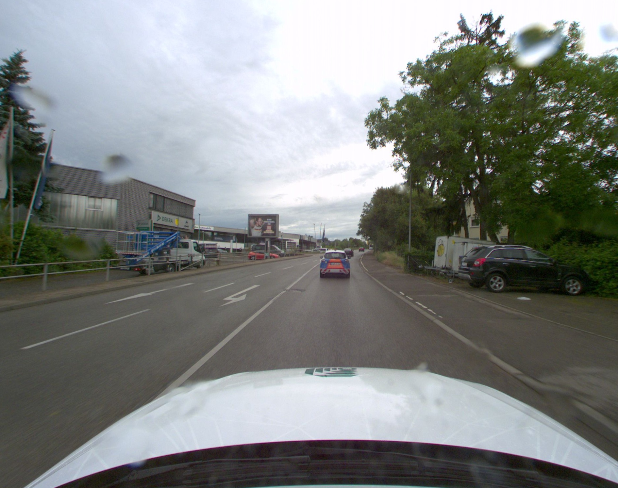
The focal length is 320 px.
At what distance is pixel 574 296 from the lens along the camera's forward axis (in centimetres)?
1002

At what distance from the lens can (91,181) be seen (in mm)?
24050

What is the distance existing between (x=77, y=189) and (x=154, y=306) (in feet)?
66.6

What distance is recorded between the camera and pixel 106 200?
24600 millimetres

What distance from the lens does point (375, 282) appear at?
1491 centimetres

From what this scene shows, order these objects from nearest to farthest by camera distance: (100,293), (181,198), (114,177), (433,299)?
(433,299) < (100,293) < (114,177) < (181,198)

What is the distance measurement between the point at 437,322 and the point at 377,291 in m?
4.97

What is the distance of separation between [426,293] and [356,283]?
414 cm

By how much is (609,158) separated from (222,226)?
6521cm

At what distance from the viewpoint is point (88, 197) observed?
945 inches

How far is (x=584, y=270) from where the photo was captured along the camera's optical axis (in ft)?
35.2

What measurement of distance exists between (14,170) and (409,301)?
832 inches

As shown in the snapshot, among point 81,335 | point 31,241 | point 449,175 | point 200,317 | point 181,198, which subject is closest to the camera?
point 81,335

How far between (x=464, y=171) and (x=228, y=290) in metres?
15.3

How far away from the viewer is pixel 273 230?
38.6 metres

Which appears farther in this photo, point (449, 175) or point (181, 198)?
point (181, 198)

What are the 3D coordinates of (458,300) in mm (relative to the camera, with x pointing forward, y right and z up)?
(8948, 4363, -1641)

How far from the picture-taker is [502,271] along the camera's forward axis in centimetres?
1118

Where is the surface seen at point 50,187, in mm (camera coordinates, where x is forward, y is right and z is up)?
(19694, -15202, 3309)

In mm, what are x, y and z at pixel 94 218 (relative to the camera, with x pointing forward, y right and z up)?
(24161, -15626, 1866)

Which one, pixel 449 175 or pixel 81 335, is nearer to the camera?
pixel 81 335

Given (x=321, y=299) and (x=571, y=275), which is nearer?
(x=321, y=299)

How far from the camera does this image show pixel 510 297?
961 cm
